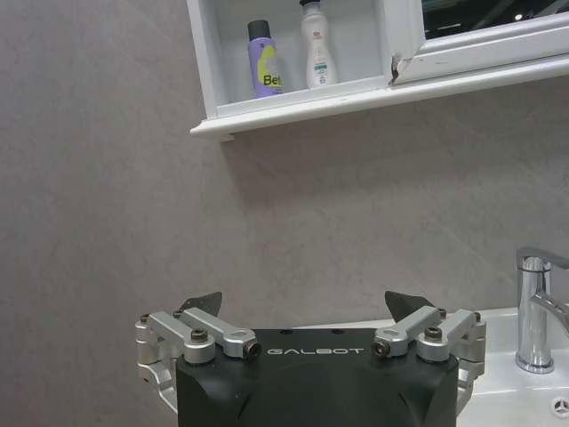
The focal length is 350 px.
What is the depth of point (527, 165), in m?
0.57
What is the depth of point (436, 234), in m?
0.60
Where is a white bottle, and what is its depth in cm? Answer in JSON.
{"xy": [321, 70], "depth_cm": 53.9}
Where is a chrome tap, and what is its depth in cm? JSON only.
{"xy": [536, 302], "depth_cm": 50.3}
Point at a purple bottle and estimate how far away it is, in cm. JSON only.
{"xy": [268, 82], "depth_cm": 53.5}
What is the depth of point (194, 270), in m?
0.68
